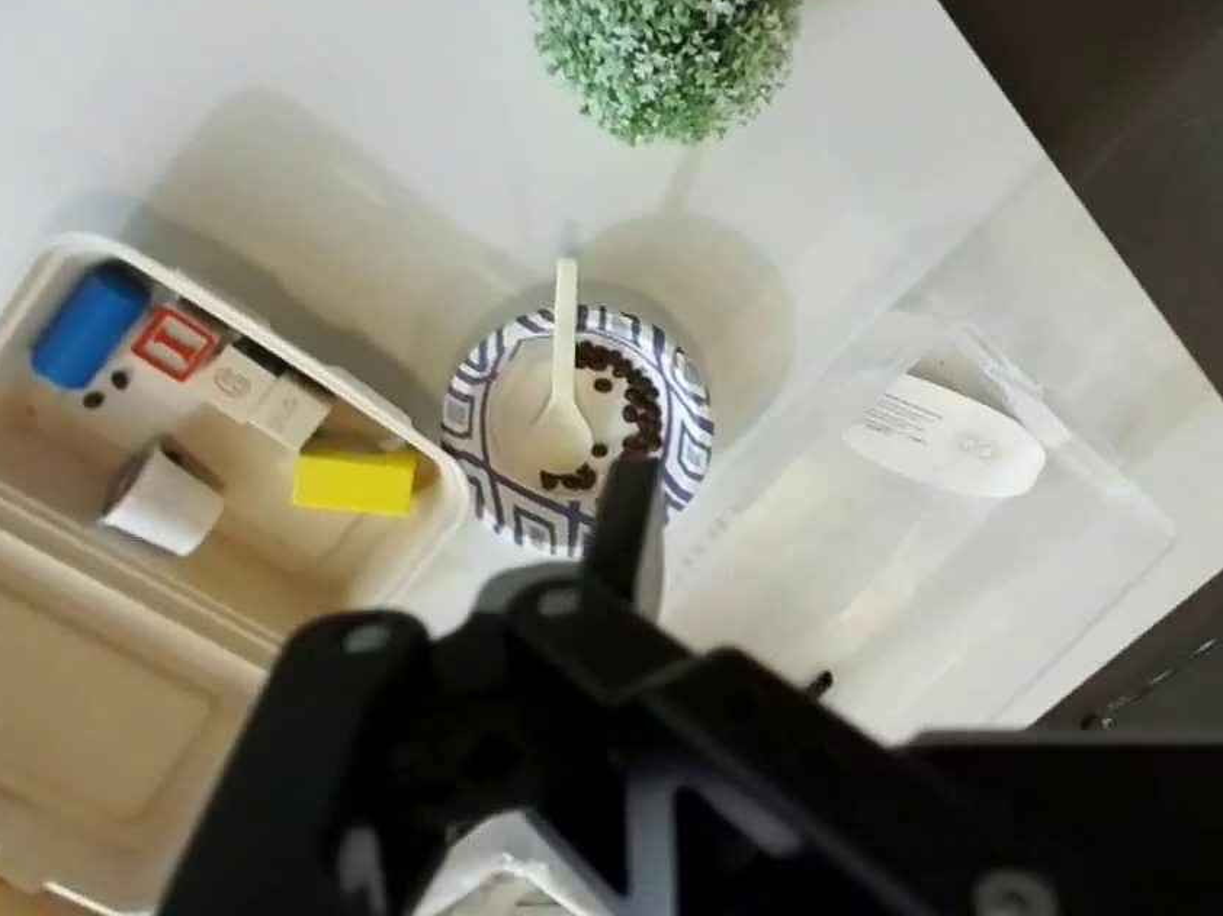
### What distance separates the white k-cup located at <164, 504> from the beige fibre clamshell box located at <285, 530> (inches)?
Approximately 2.9 in

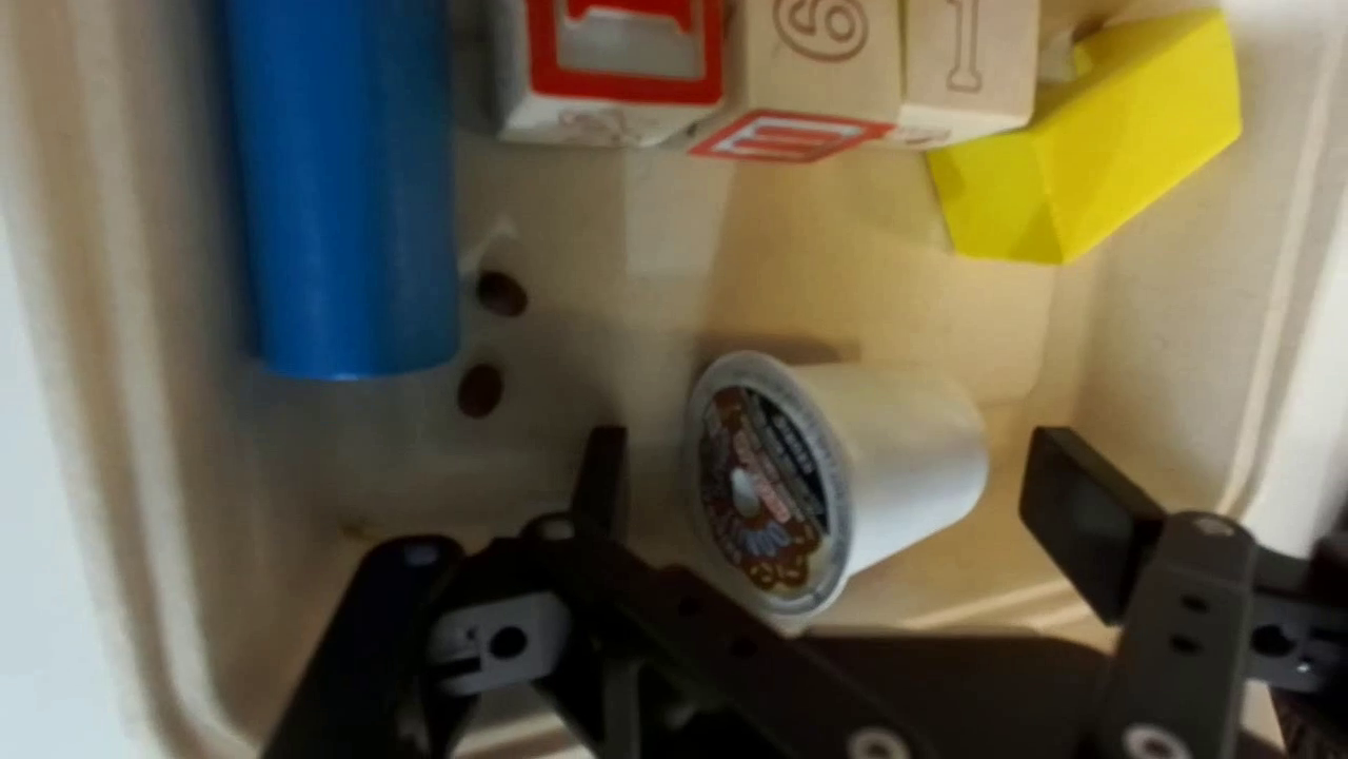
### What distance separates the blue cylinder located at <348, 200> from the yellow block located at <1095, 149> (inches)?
Approximately 5.5 in

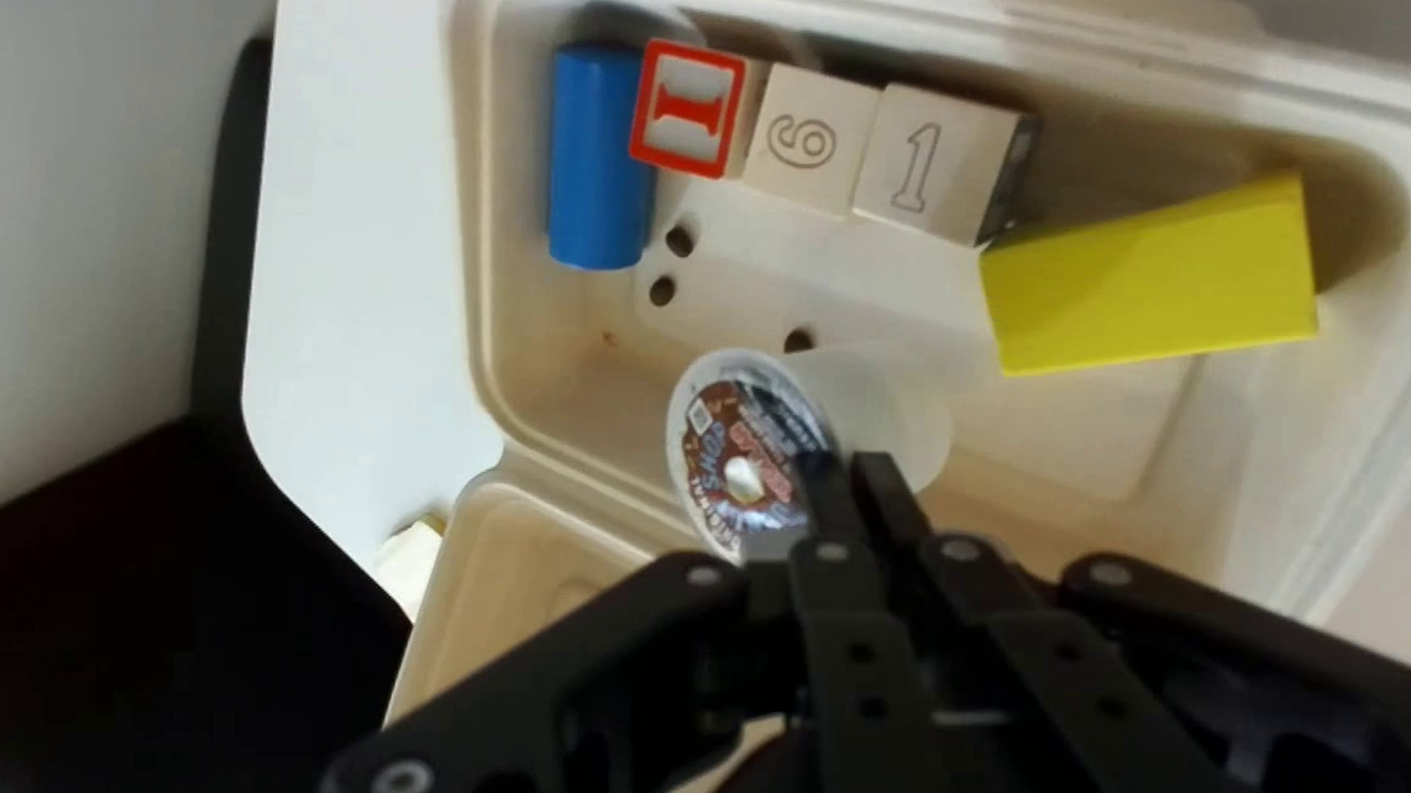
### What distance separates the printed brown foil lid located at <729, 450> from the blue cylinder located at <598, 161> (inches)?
Approximately 5.0 in

